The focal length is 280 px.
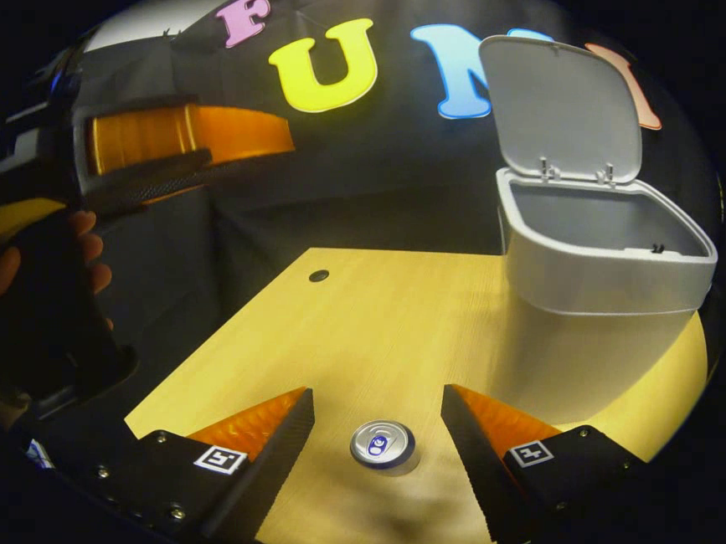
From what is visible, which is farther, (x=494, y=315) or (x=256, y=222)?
(x=256, y=222)

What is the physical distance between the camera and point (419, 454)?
24.0cm

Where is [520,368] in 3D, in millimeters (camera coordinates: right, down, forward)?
(132, 92, 185)

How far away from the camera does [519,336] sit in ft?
0.560

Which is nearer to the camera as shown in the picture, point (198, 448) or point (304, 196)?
point (198, 448)

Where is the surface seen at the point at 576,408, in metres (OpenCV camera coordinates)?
(0.240, 0.175, 0.192)

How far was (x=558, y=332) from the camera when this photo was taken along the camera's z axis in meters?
0.142

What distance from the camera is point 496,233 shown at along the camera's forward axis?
1.865 feet

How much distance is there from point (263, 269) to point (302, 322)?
49.7 cm

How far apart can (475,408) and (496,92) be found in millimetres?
310

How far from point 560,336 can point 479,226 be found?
484 millimetres

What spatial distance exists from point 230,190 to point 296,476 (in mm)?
857

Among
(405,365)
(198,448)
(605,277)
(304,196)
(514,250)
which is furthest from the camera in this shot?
(304,196)

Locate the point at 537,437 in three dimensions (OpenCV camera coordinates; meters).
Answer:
(0.069, 0.075, 0.071)

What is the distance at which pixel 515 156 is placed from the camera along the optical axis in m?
0.235

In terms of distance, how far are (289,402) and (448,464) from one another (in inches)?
9.33

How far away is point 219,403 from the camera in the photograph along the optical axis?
0.346 metres

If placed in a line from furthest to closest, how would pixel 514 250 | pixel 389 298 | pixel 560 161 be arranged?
pixel 389 298 > pixel 560 161 > pixel 514 250

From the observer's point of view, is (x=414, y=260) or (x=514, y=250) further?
(x=414, y=260)

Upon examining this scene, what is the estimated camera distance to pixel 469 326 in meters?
0.410

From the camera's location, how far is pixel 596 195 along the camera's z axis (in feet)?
0.687

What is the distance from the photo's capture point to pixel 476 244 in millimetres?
607

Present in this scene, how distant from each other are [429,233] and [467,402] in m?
0.565
